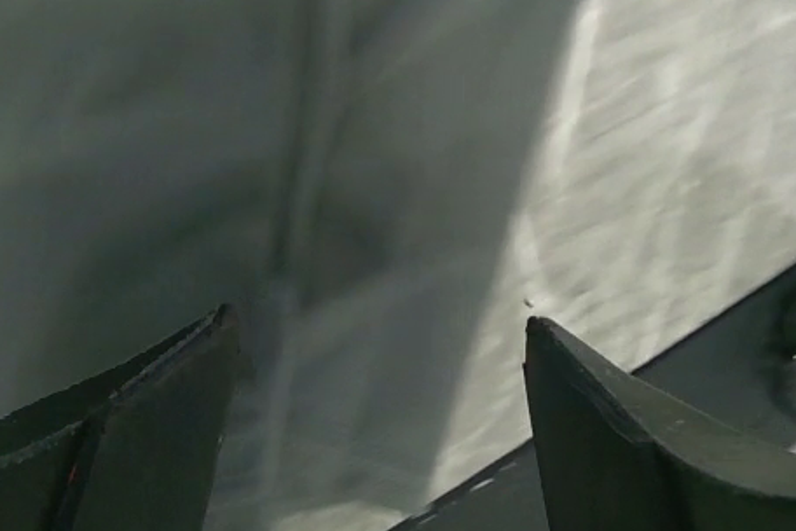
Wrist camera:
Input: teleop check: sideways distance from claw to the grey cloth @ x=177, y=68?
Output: Left 4.8 cm.
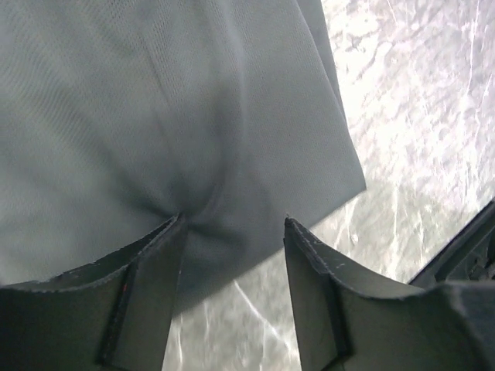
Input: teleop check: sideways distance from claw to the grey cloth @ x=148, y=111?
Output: Left 4.0 cm.
